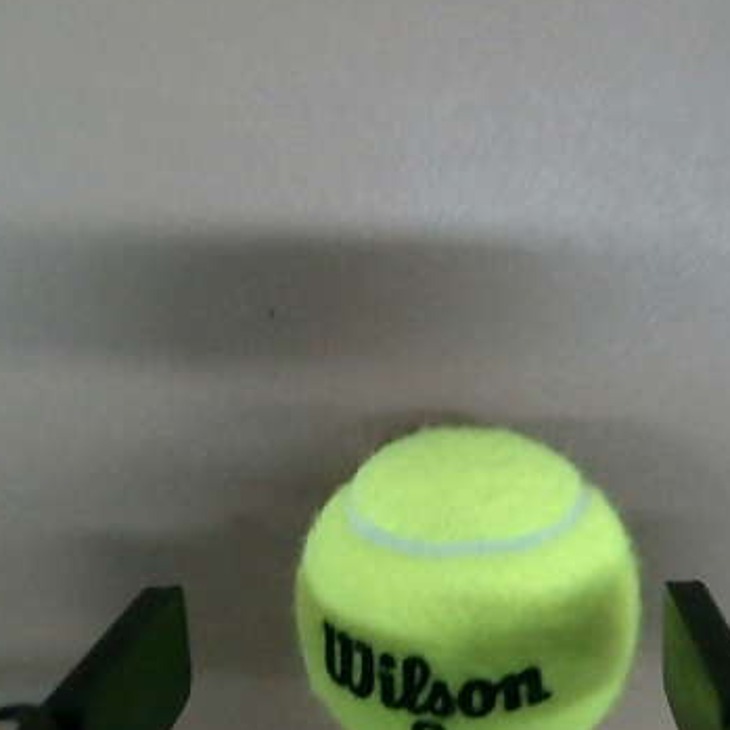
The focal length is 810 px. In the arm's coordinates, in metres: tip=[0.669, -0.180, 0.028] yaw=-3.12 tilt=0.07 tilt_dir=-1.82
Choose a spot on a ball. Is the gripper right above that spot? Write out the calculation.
Ball: at (469, 609)
Going straight down, the gripper lands at: (426, 603)
Offset right in the picture: about 0.008 m
Offset up in the picture: about 0.011 m
Picture right, in the arm's axes = (cos(yaw), sin(yaw)) = (cos(-3.12), sin(-3.12)) = (-1.000, -0.022)
Picture up, in the arm's axes = (-sin(yaw), cos(yaw)) = (0.022, -1.000)
Move = offset right * picture right + offset up * picture up = 0.008 * (-1.000, -0.022) + 0.011 * (0.022, -1.000) = (-0.008, -0.011) m
New position = tip + move = (0.669, -0.180) + (-0.008, -0.011) = (0.661, -0.191) m
Length of the move = sqrt((-0.008)^2 + (-0.011)^2) = 0.014 m
Lined up (within 0.02 m)? 0.014 < 0.02, so yes
